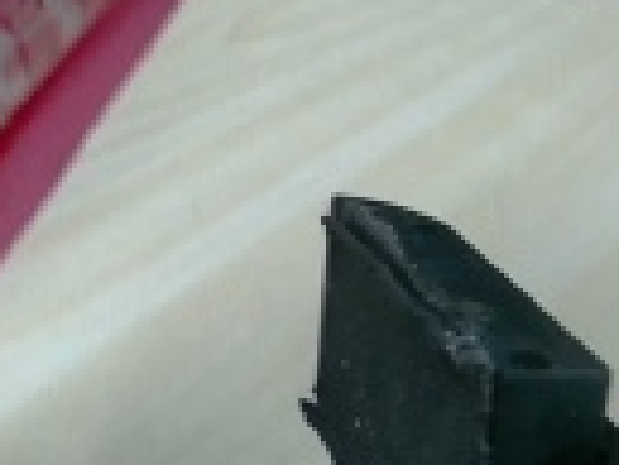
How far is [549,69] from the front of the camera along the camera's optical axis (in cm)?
33.2

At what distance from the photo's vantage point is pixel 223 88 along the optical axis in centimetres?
28.9

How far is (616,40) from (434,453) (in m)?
0.293

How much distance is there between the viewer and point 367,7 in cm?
34.5

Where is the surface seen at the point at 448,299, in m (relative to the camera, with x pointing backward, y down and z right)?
(-0.088, 0.005, 0.010)

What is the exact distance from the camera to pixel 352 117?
0.289 m

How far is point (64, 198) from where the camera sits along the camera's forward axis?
0.772 feet

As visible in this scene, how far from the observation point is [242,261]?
0.759 feet

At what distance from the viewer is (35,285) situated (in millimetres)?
210

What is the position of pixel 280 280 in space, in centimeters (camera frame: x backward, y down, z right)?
(-22.8, 1.0, -0.7)

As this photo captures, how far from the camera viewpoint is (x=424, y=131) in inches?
11.40

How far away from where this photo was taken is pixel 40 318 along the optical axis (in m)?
0.203

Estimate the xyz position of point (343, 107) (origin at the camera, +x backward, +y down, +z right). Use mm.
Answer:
(-292, -34, 8)
